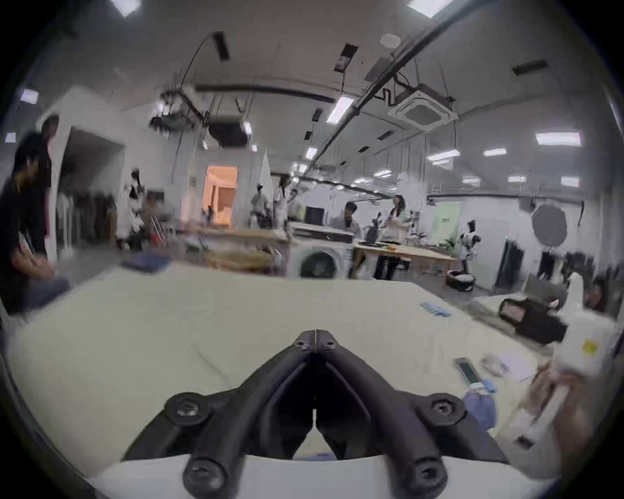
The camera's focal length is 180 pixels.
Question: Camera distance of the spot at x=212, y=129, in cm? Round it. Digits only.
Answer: 411

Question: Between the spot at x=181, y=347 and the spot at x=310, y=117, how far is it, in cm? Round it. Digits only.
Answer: 842

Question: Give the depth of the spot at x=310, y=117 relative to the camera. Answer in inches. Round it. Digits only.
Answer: 255

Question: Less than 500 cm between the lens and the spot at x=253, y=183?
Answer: no

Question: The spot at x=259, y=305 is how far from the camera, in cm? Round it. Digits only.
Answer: 73

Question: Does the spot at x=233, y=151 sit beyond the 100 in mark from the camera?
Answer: yes

